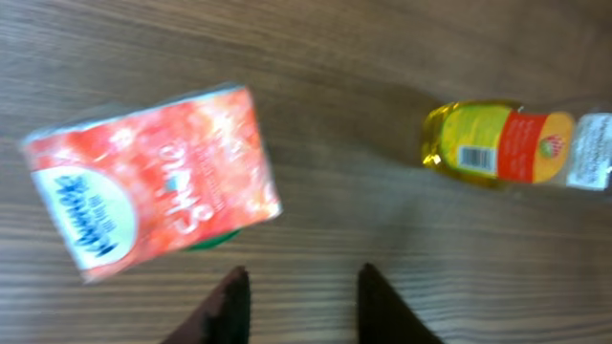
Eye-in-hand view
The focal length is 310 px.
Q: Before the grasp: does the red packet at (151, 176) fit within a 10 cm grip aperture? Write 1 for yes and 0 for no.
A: 1
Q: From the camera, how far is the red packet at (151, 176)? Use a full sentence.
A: The red packet at (151, 176) appears at a camera distance of 10.3 cm.
